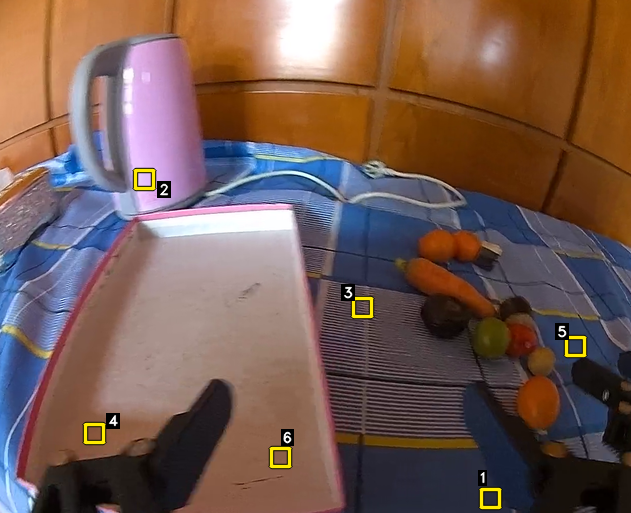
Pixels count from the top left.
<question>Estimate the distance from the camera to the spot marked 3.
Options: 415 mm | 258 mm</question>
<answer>258 mm</answer>
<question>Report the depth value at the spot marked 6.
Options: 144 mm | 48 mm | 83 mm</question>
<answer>144 mm</answer>
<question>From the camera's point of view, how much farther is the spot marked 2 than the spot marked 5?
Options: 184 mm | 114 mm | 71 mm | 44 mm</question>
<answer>114 mm</answer>
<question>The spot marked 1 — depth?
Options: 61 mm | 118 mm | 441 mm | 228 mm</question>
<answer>118 mm</answer>
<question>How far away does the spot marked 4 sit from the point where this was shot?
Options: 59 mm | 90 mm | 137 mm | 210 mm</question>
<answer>137 mm</answer>
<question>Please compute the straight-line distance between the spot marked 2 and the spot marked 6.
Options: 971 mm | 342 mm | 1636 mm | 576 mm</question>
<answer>342 mm</answer>
